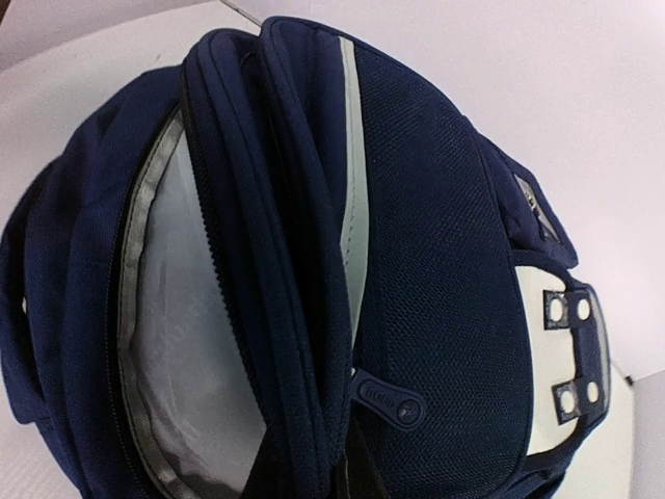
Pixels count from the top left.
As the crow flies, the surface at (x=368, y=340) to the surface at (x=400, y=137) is 9.6 centimeters.
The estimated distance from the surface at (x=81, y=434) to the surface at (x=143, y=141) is 11.7 centimeters.
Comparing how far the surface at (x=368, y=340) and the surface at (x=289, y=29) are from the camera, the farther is the surface at (x=289, y=29).
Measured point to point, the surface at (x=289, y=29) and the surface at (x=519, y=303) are 17.3 centimeters apart.
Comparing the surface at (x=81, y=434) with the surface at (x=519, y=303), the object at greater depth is the surface at (x=519, y=303).
